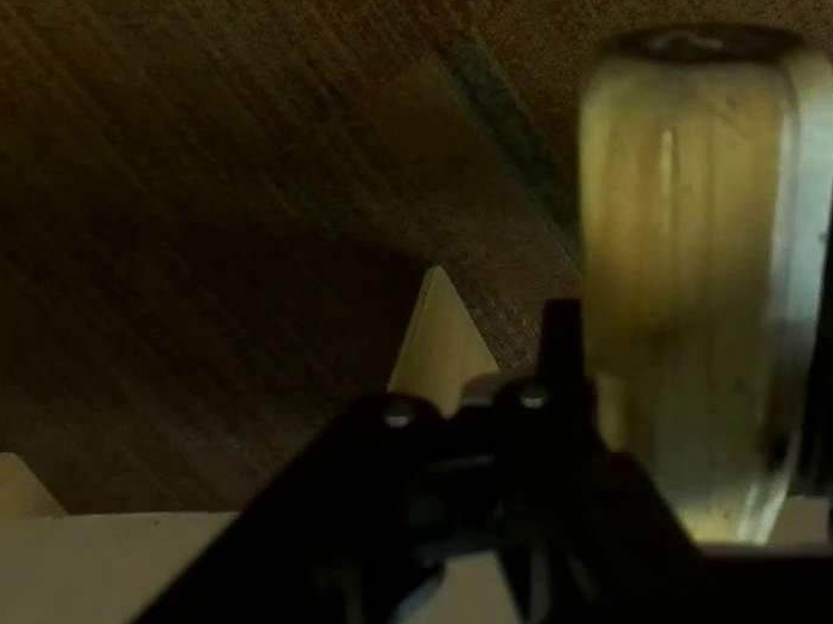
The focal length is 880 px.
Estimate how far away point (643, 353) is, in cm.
13.2
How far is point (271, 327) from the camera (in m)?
1.126
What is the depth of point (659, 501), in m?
0.095
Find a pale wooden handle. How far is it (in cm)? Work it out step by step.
Pixel: (707, 179)
Edge pixels: (583, 272), (821, 292)
Apparent size = √((821 − 583)² + (292 − 272)²) = 239 px
Physical size ≈ 3.5 cm
Depth = focal length × physical size / apparent size = 880 × 3.5 / 239 = 12.9 cm
